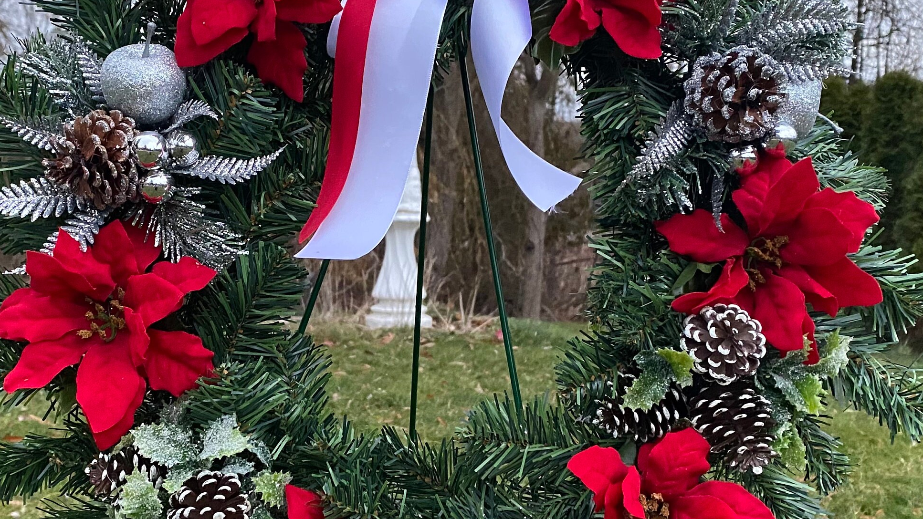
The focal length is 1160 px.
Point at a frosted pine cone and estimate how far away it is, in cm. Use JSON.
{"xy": [97, 159], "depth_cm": 64.7}
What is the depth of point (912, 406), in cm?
73.6
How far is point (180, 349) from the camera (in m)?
0.651
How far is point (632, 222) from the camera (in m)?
0.741
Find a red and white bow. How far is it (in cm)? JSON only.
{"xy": [414, 23], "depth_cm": 68.6}
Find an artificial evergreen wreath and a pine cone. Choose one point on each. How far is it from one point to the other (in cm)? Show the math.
Artificial evergreen wreath: pixel (239, 407), depth ≈ 65.8 cm
Pine cone: pixel (640, 419), depth ≈ 70.1 cm
Difference across the image ≈ 23.7 cm
Depth difference = 70.1 - 65.8 = 4.3 cm
Distance = √(difference across the image² + depth difference²) = √(23.7² + 4.3²) = 24.1 cm
